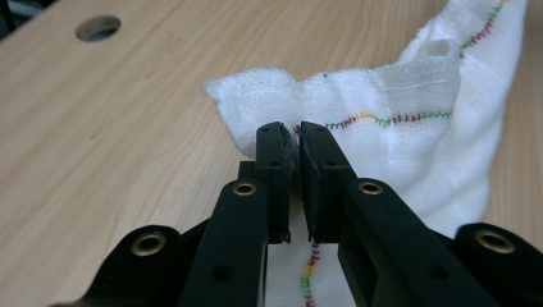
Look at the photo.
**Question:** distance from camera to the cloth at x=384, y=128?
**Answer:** 132 mm

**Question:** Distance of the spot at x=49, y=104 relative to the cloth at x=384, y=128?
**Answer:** 288 mm

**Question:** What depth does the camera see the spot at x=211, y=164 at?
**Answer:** 216 mm

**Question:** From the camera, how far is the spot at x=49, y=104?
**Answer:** 254 mm

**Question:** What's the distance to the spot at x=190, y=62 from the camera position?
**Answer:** 278 mm

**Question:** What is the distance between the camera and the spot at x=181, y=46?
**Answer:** 292 mm

